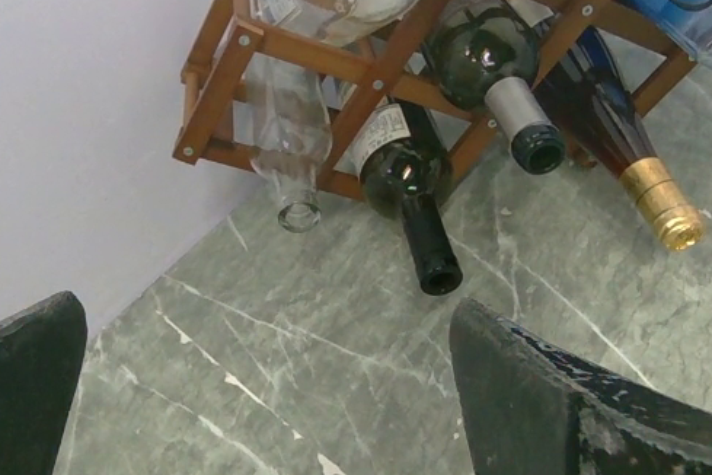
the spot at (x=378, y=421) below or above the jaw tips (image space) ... below
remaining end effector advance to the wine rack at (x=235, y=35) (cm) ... 30
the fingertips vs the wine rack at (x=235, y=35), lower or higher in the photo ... lower
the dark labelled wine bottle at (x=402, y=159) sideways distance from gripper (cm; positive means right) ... +9
